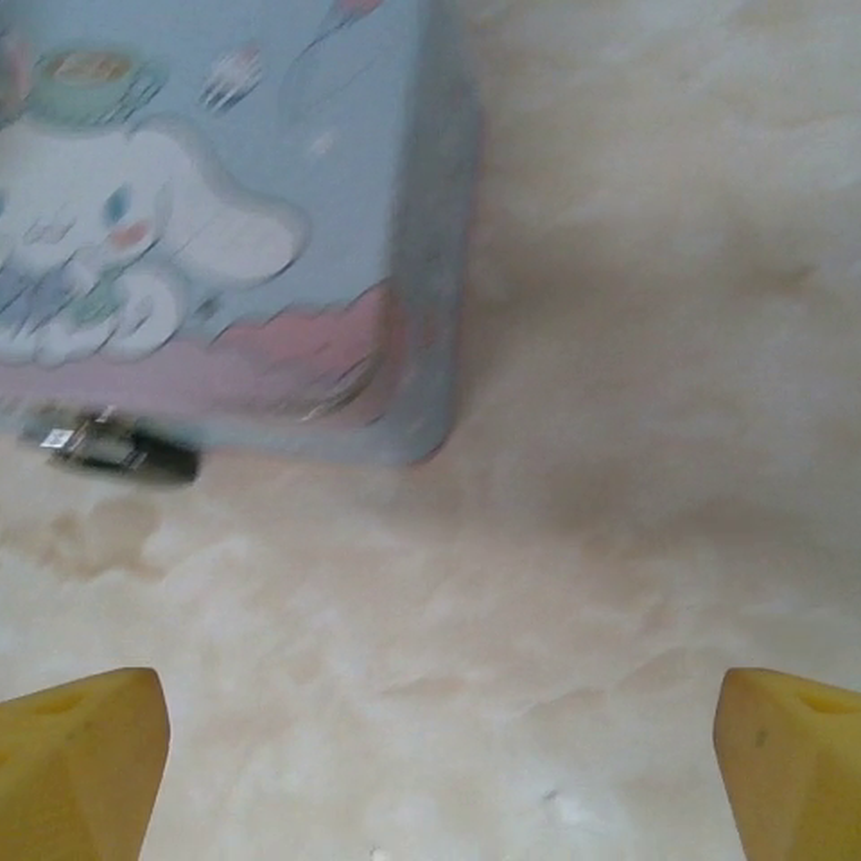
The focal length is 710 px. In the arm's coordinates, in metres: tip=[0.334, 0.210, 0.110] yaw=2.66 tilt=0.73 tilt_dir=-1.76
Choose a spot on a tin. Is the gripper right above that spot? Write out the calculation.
Tin: pixel (187, 216)
Going straight down, the gripper lands at: (535, 656)
Offset right in the picture: about -0.062 m
Offset up in the picture: about 0.095 m
Picture right, in the arm's axes = (cos(yaw), sin(yaw)) = (cos(2.66), sin(2.66)) = (-0.886, 0.463)
Picture up, in the arm's axes = (-sin(yaw), cos(yaw)) = (-0.463, -0.886)
Move = offset right * picture right + offset up * picture up = -0.062 * (-0.886, 0.463) + 0.095 * (-0.463, -0.886) = (0.011, -0.113) m
Target = tip + move = (0.334, 0.210) + (0.011, -0.113) = (0.345, 0.097) m
Length of the move = sqrt(0.011^2 + (-0.113)^2) = 0.114 m
Lined up (within 0.02 m)? 0.114 >= 0.02, so no
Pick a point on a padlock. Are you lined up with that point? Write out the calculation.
Padlock: pixel (115, 445)
Going straight down, the gripper lands at: (535, 656)
Offset right in the picture: about -0.106 m
Offset up in the picture: about 0.055 m
Picture right, in the arm's axes = (cos(yaw), sin(yaw)) = (cos(2.66), sin(2.66)) = (-0.886, 0.463)
Picture up, in the arm's axes = (-sin(yaw), cos(yaw)) = (-0.463, -0.886)
Move = offset right * picture right + offset up * picture up = -0.106 * (-0.886, 0.463) + 0.055 * (-0.463, -0.886) = (0.068, -0.098) m
Target = tip + move = (0.334, 0.210) + (0.068, -0.098) = (0.402, 0.112) m
Length of the move = sqrt(0.068^2 + (-0.098)^2) = 0.119 m
Lined up (within 0.02 m)? 0.119 >= 0.02, so no
